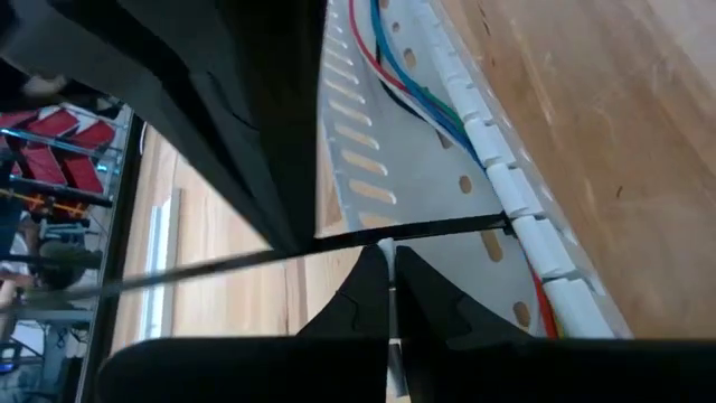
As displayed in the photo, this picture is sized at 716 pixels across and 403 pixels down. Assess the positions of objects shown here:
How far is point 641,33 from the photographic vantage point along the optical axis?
0.095 m

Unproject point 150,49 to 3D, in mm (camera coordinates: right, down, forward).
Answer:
(-44, -32, 75)

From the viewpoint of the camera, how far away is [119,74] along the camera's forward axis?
0.073 metres

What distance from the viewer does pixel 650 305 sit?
0.084m

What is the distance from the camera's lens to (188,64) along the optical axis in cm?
8.0

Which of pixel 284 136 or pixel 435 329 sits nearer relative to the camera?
pixel 435 329

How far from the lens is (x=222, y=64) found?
0.258ft

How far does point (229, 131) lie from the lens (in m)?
0.086

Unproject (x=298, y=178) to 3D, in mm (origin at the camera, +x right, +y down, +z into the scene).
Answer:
(-17, -7, 96)

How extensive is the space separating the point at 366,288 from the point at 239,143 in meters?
0.045

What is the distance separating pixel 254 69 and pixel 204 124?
1.8cm

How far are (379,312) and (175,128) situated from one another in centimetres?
6.2

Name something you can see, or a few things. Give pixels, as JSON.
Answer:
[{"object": "ziptie", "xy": [224, 261]}, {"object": "white slotted channel", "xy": [449, 196]}]

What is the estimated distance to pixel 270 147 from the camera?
8.8cm

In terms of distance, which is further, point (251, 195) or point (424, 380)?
point (251, 195)

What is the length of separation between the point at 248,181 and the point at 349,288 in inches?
1.49

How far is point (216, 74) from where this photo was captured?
80 mm
